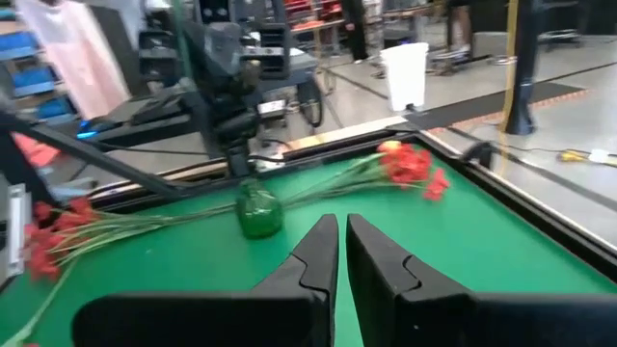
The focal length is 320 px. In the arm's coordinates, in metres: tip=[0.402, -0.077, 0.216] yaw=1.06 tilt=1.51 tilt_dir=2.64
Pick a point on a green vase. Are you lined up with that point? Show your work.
Green vase: at (258, 212)
Spot straight below the gripper: below the image
Offset right in the image ~ -0.117 m
Offset up in the image ~ 0.303 m
Image right, in the arm's axes = (cos(yaw), sin(yaw)) = (cos(1.06), sin(1.06)) = (0.489, 0.872)
Image up, in the arm's axes = (-sin(yaw), cos(yaw)) = (-0.872, 0.489)
Move = offset right * image right + offset up * image up = -0.117 * (0.489, 0.872) + 0.303 * (-0.872, 0.489) = (-0.321, 0.046) m
Target = tip + move = (0.402, -0.077) + (-0.321, 0.046) = (0.081, -0.031) m
Distance to move = sqrt((-0.321)**2 + 0.046**2) = 0.324 m
Lined up (within 0.02 m)? 0.324 >= 0.02, so no
